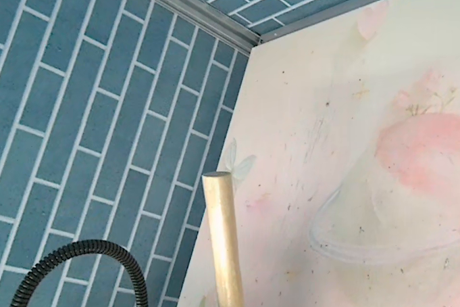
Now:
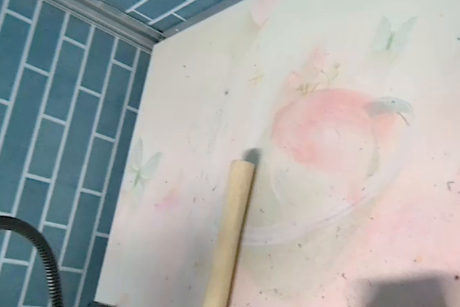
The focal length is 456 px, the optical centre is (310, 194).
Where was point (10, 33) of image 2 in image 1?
[125, 32]
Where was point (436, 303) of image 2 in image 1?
out of view
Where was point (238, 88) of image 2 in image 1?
[340, 100]
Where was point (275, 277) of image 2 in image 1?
[374, 299]
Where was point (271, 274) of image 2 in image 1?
[369, 295]
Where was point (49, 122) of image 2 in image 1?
[153, 117]
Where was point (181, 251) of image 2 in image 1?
[272, 256]
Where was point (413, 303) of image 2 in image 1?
out of view
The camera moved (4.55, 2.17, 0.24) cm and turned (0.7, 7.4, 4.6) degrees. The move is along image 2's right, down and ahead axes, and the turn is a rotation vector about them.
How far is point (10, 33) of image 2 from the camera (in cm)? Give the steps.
In image 1: (125, 32)
Lens distortion: small, but non-square pixels can throw off triangulation
Estimated depth: about 71.0 cm
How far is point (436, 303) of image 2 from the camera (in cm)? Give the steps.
In image 1: out of view, so can't triangulate
Estimated depth: about 32.3 cm
